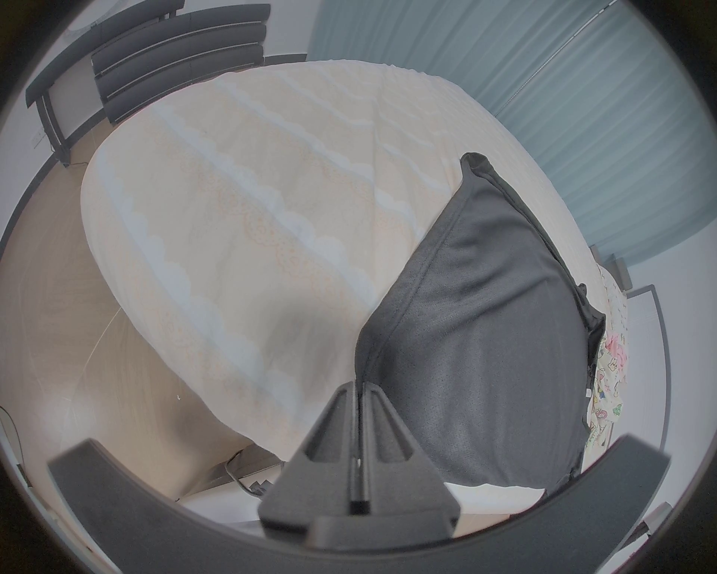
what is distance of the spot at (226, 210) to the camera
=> Close to 4.1 in.
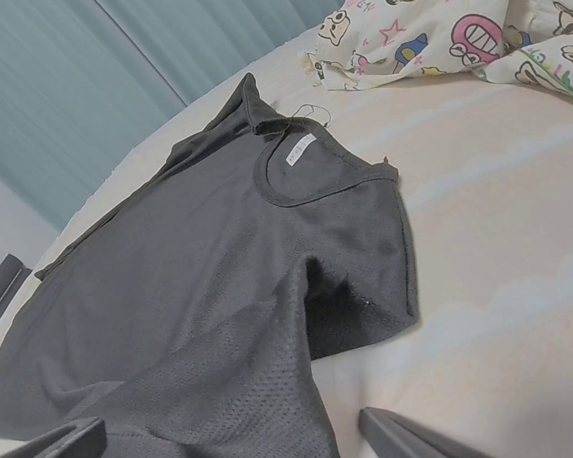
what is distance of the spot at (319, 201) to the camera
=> Close to 7.0 in.
